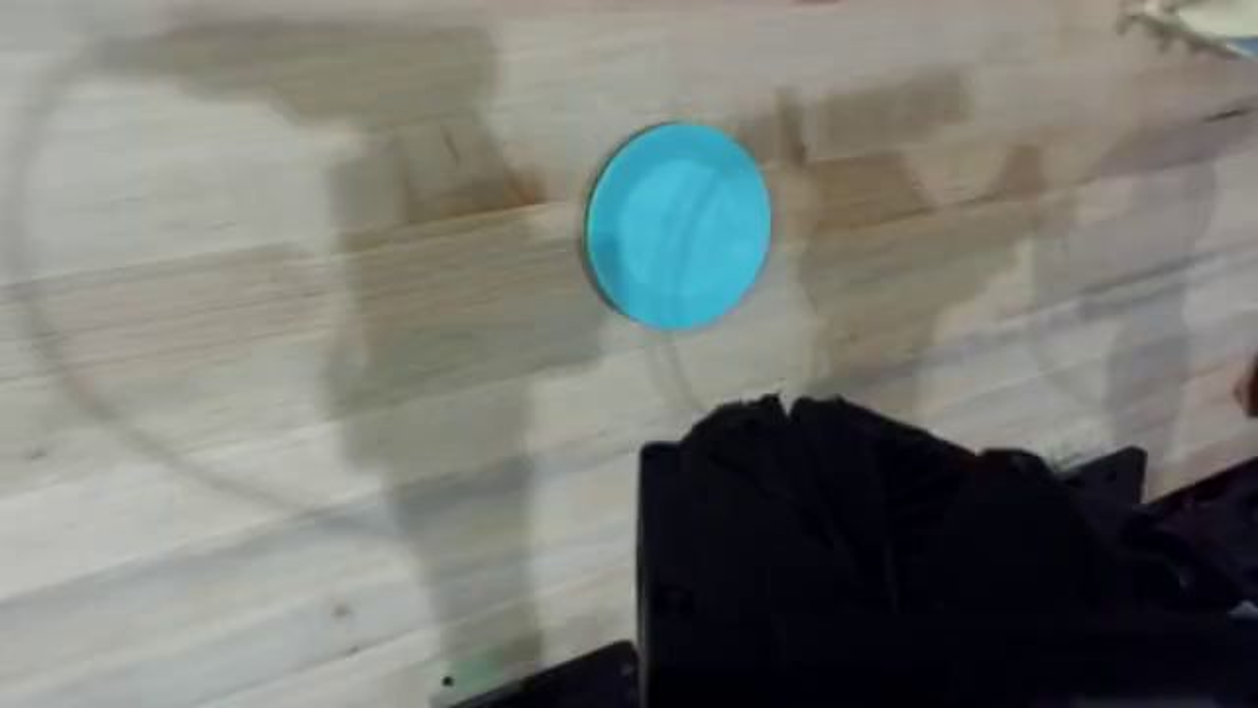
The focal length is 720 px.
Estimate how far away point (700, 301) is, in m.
0.424
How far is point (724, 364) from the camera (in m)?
0.449
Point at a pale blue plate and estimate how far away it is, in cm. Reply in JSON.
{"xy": [679, 199], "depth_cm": 40.5}
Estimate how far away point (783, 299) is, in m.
0.454
